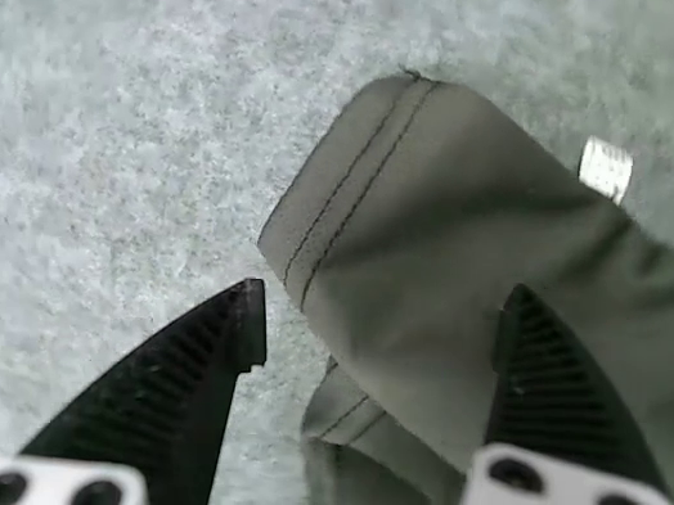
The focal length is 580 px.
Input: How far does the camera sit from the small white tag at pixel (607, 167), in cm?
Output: It's roughly 15.9 cm from the lens.
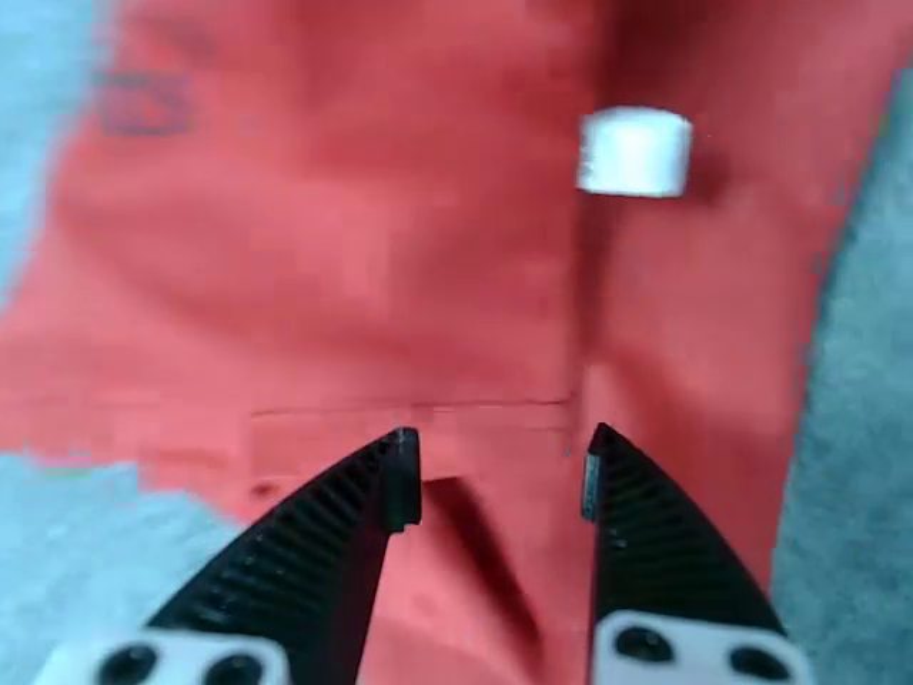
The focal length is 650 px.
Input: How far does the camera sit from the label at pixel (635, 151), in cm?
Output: It's roughly 14.8 cm from the lens.
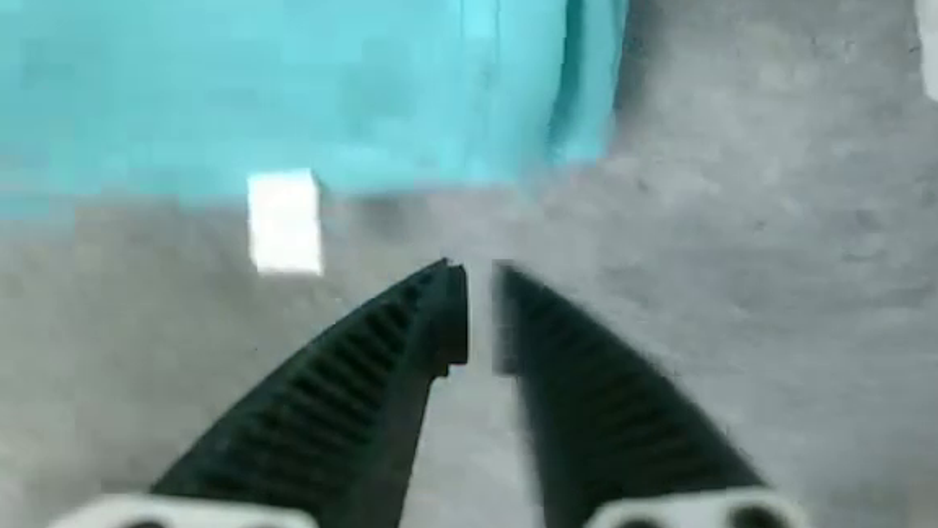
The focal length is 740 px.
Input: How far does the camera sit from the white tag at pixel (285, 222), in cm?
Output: It's roughly 18.3 cm from the lens.
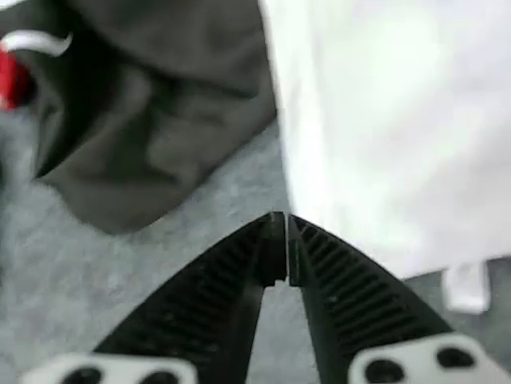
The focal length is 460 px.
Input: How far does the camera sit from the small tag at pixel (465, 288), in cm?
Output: It's roughly 19.8 cm from the lens.
